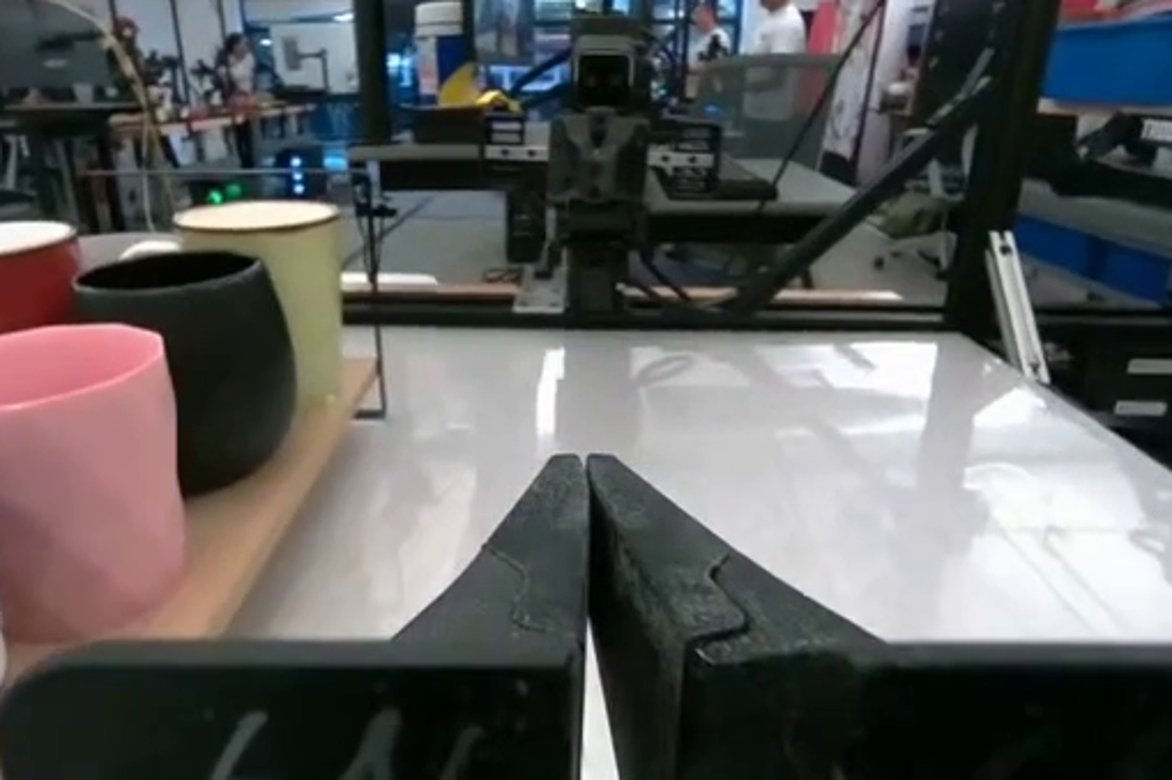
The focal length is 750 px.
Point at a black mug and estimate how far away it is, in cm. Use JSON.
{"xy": [194, 295], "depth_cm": 33.7}
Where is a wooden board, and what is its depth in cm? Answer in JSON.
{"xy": [240, 516], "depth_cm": 35.5}
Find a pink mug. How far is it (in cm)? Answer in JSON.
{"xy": [56, 399], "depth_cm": 24.4}
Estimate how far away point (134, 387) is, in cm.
26.7
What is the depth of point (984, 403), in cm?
57.7
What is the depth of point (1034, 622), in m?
0.34
